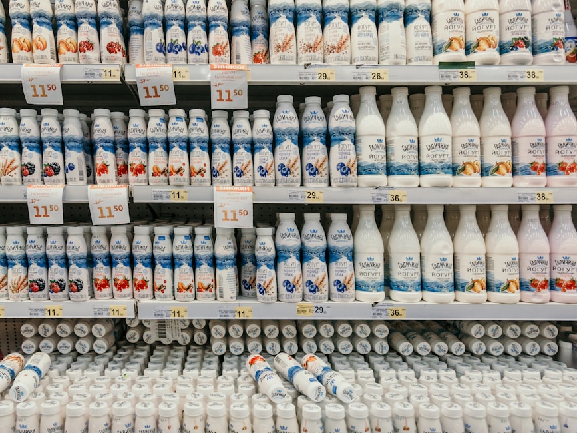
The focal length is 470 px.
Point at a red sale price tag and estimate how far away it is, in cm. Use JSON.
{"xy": [228, 86], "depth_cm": 114.4}
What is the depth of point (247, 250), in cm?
125.8
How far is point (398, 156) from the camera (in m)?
1.175
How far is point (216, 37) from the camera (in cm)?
118.0
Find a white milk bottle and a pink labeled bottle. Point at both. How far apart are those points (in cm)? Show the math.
White milk bottle: pixel (435, 142), depth ≈ 116.5 cm
Pink labeled bottle: pixel (533, 256), depth ≈ 118.3 cm
Offset across the image ≈ 37.9 cm
Depth offset = 118.3 - 116.5 = 1.8 cm
Distance = √(offset across the image² + depth offset²) = √(37.9² + 1.8²) = 37.9 cm
